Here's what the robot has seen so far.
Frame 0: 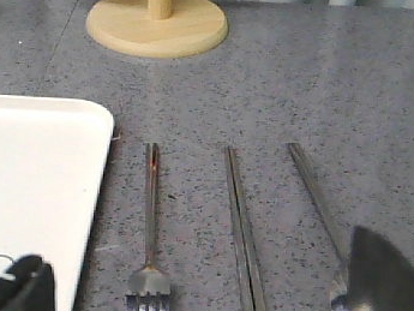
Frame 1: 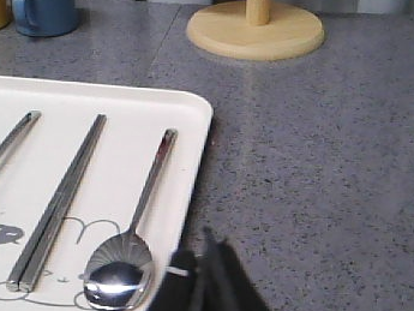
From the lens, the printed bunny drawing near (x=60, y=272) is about 34 centimeters away.
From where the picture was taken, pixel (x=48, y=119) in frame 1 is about 47 centimeters away.
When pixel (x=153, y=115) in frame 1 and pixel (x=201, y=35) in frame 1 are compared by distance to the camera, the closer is pixel (x=153, y=115) in frame 1.
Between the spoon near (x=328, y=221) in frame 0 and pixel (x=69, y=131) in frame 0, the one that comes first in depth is the spoon near (x=328, y=221) in frame 0.
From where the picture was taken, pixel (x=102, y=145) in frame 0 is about 44 centimeters away.
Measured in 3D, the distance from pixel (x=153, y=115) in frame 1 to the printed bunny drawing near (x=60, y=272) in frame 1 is 18 centimeters.
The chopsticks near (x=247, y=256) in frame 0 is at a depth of 37 centimeters.
